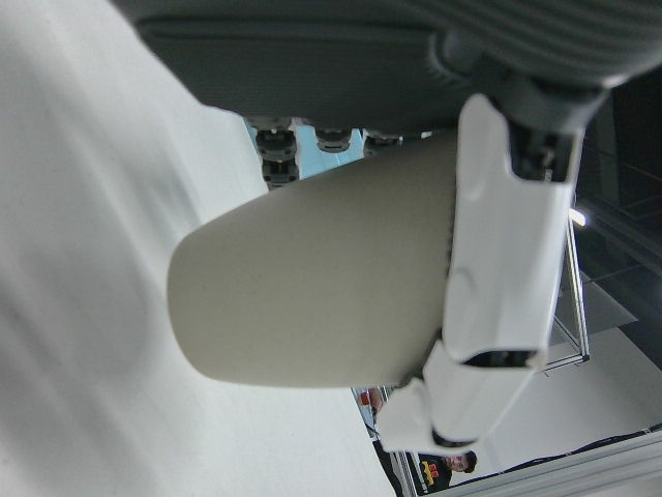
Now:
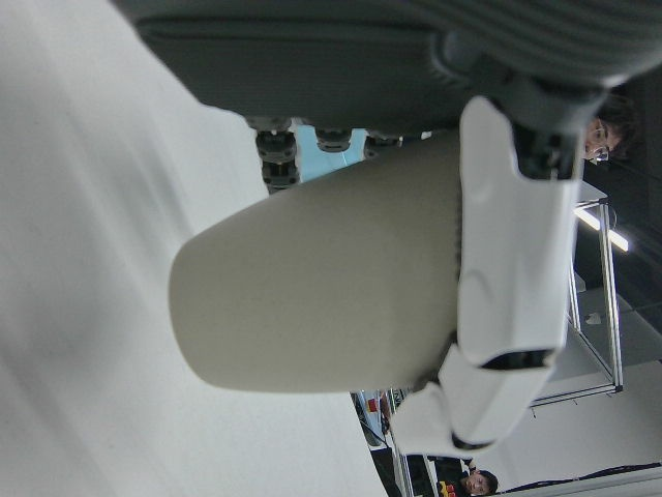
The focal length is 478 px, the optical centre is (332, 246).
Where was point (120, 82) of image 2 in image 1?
[130, 101]
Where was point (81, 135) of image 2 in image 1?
[106, 161]
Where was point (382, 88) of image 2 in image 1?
on the gripper
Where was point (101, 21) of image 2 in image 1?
[107, 40]
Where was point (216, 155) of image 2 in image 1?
[215, 165]
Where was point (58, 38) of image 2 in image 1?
[75, 64]
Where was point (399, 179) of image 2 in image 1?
moved
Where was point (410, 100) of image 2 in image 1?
on the gripper
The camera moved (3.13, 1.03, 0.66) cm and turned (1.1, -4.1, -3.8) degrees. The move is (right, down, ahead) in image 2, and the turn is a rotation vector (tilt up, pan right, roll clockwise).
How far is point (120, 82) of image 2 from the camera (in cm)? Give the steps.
Match in image 1: (130, 101)
Lens distortion: small
Without the rotation = (130, 101) rotated by (-1.1, 4.1, 3.8) degrees = (180, 103)
Disparity in x = 180 − 120 = 60 px
Pixels from centre = 180 − 332 = -152 px
Depth = (focal length × move right − pixels from centre × move ahead) / disparity = (478 × 3.13 − (-152) × 0.66) / 60 = (1496.14 − (-100.32)) / 60 = 1596.46 / 60 = 26.6 cm
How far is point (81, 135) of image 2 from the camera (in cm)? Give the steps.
Match in image 1: (106, 161)
Lens distortion: small
Without the rotation = (106, 161) rotated by (-1.1, 4.1, 3.8) degrees = (153, 160)
Disparity in x = 153 − 81 = 72 px
Pixels from centre = 153 − 332 = -179 px
Depth = (focal length × move right − pixels from centre × move ahead) / disparity = (478 × 3.13 − (-179) × 0.66) / 72 = (1496.14 − (-118.14)) / 72 = 1614.28 / 72 = 22.4 cm
